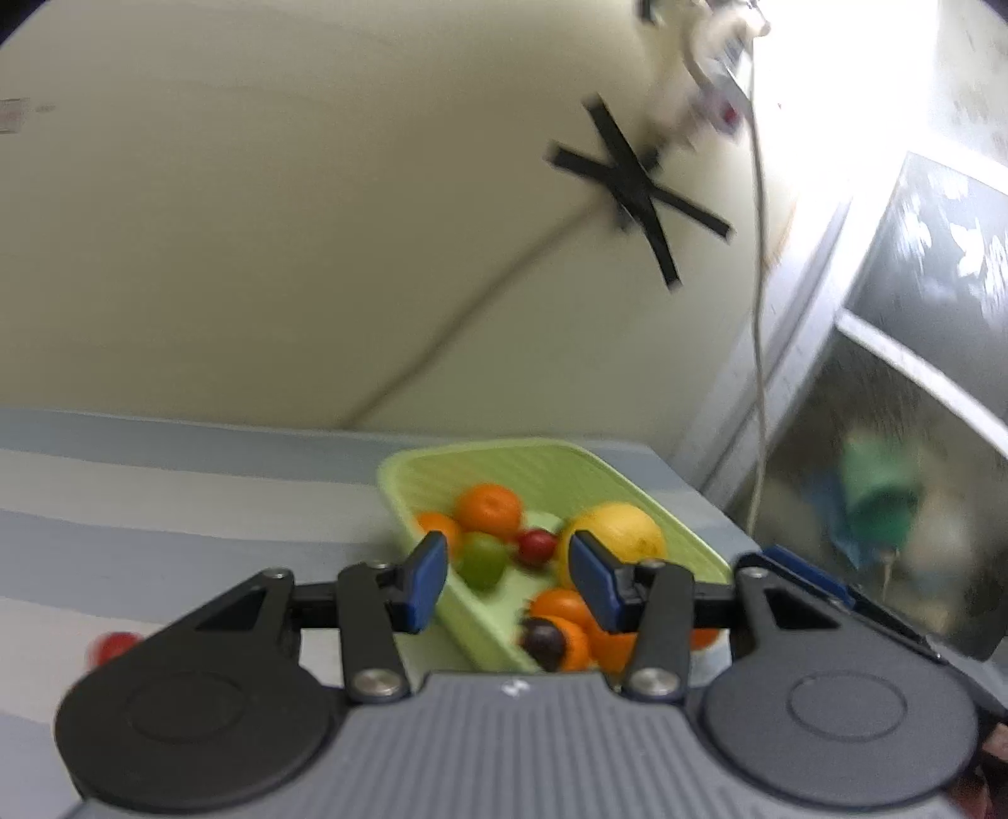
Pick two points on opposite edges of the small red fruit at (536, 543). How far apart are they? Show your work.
True span ≈ 2.7 cm
Endpoints: (529, 569), (541, 528)
Span in the image = √((541 - 529)² + (569 - 528)²) = 43 px
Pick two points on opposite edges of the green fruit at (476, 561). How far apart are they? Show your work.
True span ≈ 2.6 cm
Endpoints: (461, 553), (503, 575)
Span in the image = √((503 - 461)² + (575 - 553)²) = 47 px
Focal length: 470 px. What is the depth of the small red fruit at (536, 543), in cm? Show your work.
Distance = focal length · true span / span in the image = 470 · 2.7 / 43 = 29.5 cm
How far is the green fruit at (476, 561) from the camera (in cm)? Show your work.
Distance = focal length · true span / span in the image = 470 · 2.6 / 47 = 26.0 cm
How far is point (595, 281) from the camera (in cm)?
40.7
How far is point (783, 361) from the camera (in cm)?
53.1
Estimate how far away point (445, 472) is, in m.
0.286
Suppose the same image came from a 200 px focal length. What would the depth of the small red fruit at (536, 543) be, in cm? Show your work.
Distance = focal length · true span / span in the image = 200 · 2.7 / 43 = 12.6 cm
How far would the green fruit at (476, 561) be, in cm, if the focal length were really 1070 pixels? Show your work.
Distance = focal length · true span / span in the image = 1070 · 2.6 / 47 = 59.2 cm
